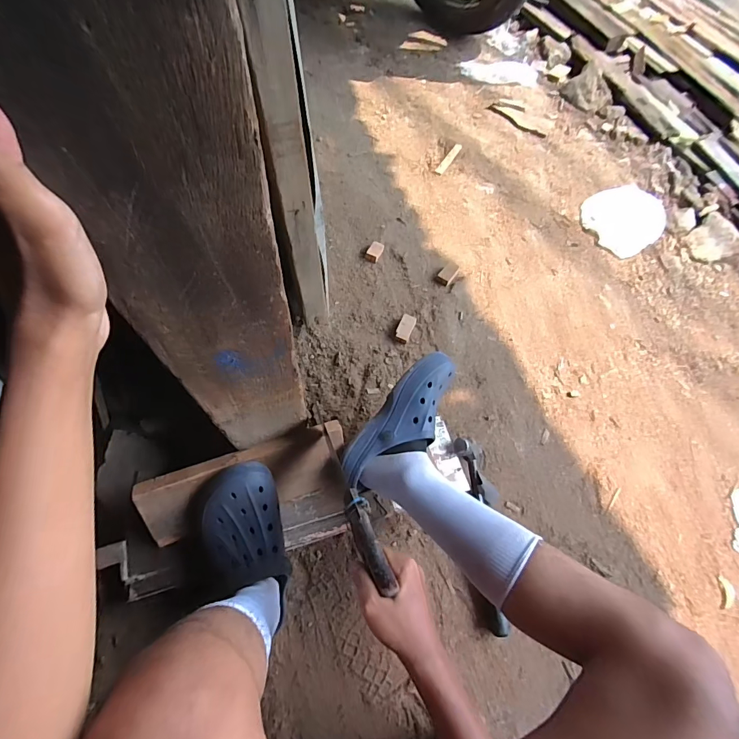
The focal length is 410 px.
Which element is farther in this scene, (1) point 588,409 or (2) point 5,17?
(1) point 588,409

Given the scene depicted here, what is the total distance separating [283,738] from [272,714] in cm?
3.3

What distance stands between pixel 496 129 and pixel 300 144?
98.1 centimetres

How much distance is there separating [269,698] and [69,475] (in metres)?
0.568

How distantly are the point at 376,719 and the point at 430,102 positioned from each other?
5.067 ft

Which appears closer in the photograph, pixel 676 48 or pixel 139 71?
pixel 139 71

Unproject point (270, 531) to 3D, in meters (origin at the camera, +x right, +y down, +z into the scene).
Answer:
(-0.139, 0.227, 0.572)

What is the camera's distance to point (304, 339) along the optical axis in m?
0.905

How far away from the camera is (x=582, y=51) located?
4.511ft

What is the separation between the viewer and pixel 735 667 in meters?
0.679

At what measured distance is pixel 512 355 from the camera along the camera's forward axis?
2.992ft

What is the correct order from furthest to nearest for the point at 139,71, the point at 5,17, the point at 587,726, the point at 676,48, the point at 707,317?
1. the point at 676,48
2. the point at 707,317
3. the point at 587,726
4. the point at 139,71
5. the point at 5,17

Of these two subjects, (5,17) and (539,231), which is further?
(539,231)

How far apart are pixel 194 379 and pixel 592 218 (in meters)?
1.137

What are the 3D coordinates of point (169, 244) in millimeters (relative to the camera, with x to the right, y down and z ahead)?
(-117, -73, 240)

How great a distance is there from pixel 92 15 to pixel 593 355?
39.63 inches

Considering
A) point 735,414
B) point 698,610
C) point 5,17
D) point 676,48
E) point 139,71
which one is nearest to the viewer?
point 5,17

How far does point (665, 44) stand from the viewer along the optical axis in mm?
1433

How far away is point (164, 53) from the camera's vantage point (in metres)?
0.160

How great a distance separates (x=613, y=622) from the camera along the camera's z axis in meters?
0.430

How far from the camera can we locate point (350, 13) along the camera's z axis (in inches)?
59.34

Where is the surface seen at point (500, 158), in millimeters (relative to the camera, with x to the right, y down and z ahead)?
(384, -617, 1194)

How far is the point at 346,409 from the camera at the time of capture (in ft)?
2.725
